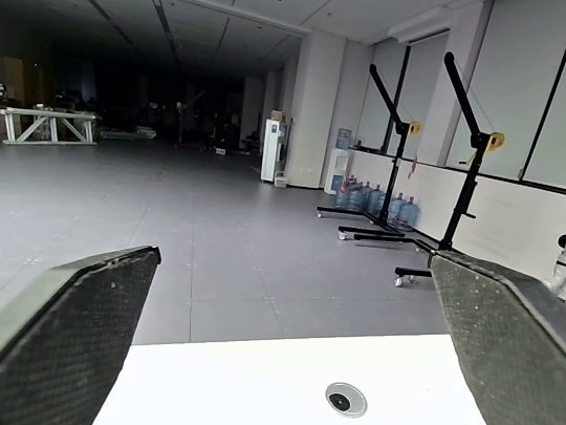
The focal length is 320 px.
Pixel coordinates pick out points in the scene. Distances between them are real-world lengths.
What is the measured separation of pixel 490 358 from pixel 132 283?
8.6 centimetres

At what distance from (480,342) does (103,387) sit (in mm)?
84

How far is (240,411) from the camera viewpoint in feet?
1.26

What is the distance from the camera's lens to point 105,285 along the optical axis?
0.07 meters

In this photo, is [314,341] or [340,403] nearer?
[340,403]

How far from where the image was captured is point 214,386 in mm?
418

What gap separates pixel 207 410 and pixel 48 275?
1.282 ft

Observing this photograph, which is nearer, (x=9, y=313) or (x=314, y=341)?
(x=9, y=313)

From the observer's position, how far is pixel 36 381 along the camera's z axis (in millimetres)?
52

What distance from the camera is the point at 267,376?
445 mm

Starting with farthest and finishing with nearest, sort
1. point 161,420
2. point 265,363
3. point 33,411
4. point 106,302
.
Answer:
point 265,363
point 161,420
point 106,302
point 33,411

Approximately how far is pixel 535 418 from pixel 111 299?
0.09 meters

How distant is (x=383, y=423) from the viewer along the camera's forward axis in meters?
0.39

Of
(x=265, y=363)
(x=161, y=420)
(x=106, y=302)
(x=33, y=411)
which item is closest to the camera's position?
(x=33, y=411)

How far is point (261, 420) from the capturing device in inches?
14.84

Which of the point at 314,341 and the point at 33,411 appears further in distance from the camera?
the point at 314,341

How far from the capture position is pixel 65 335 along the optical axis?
6.0 centimetres

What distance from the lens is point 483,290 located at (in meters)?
0.07

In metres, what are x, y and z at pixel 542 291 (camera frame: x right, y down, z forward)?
(0.051, 0.015, 0.059)

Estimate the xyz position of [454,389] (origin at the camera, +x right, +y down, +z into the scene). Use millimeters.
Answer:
(263, 271, 460)

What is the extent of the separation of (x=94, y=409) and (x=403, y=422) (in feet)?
1.47

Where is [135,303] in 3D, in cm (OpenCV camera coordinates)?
(-3.9, 2.4, 8.6)
